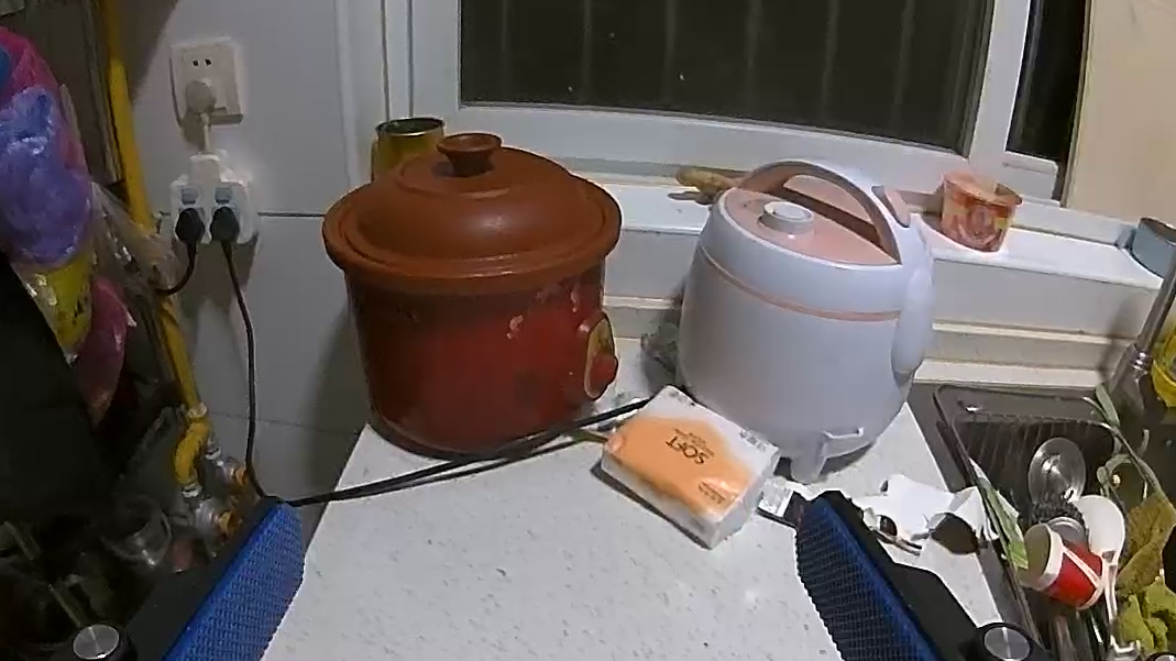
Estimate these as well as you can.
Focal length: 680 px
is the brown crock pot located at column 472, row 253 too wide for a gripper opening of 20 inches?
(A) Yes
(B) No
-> (B)
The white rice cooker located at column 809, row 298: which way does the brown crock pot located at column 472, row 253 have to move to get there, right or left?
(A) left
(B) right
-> (B)
